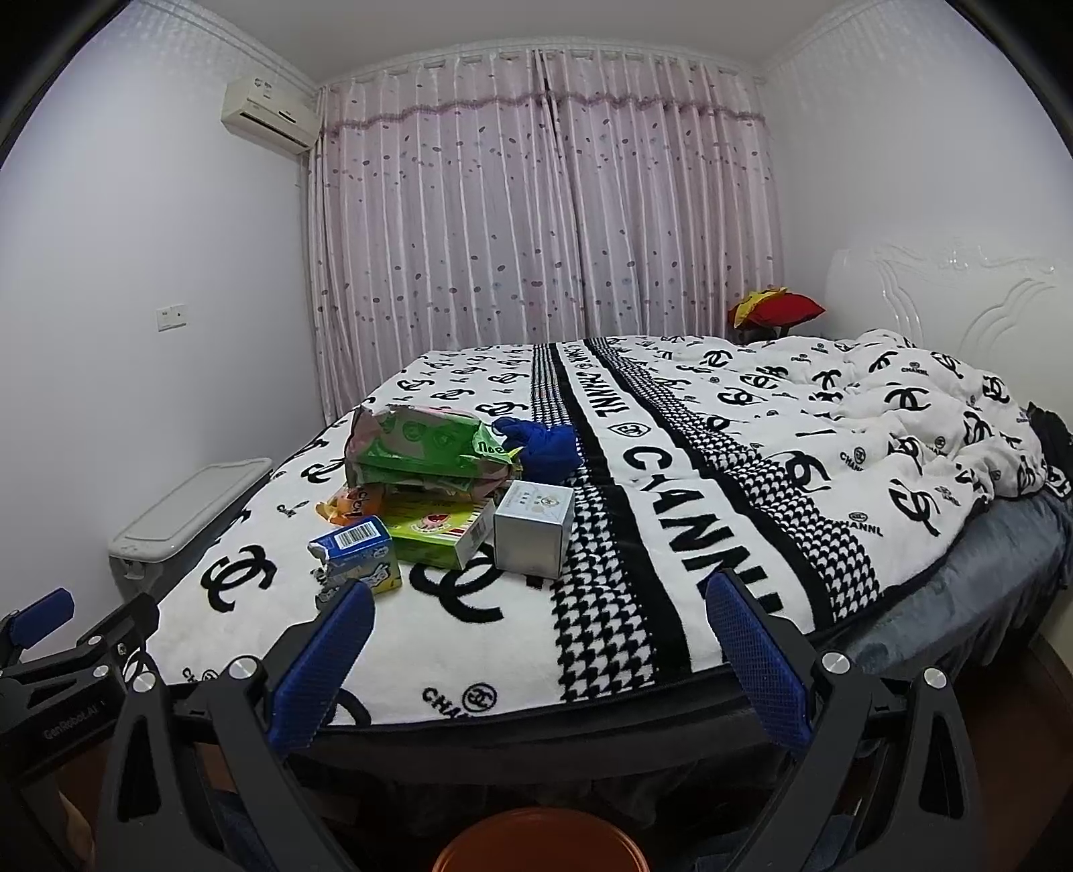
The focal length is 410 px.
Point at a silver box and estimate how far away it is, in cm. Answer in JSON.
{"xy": [534, 530], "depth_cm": 34.4}
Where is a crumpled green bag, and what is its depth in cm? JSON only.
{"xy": [423, 447], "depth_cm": 40.3}
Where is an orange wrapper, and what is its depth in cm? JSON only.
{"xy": [353, 504], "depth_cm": 39.8}
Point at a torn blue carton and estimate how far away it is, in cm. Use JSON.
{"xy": [359, 554], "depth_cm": 31.9}
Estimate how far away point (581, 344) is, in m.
1.751
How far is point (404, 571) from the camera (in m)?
0.374
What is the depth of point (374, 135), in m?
1.835
